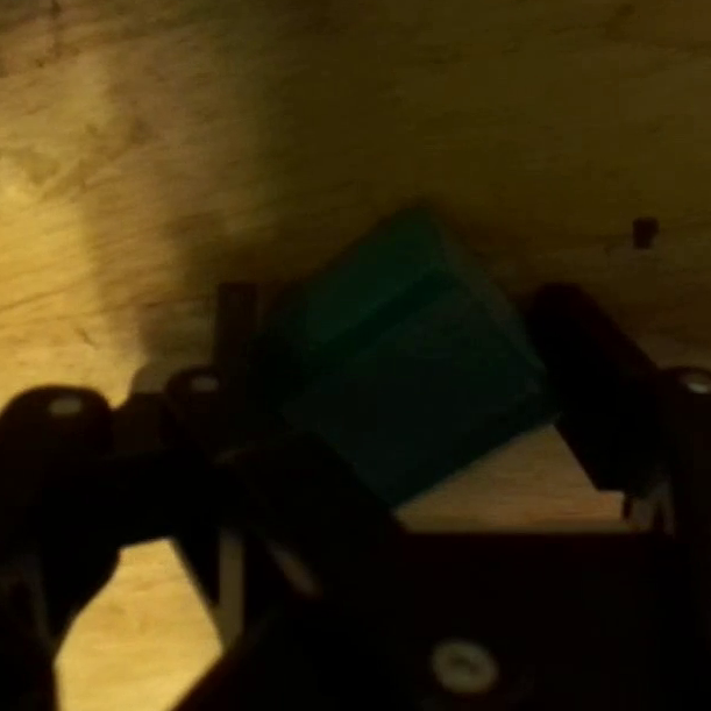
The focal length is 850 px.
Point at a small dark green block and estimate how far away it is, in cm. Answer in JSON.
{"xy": [393, 357], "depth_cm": 13.8}
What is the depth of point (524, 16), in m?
0.143
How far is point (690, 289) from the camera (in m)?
0.159
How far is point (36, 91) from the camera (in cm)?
15.6
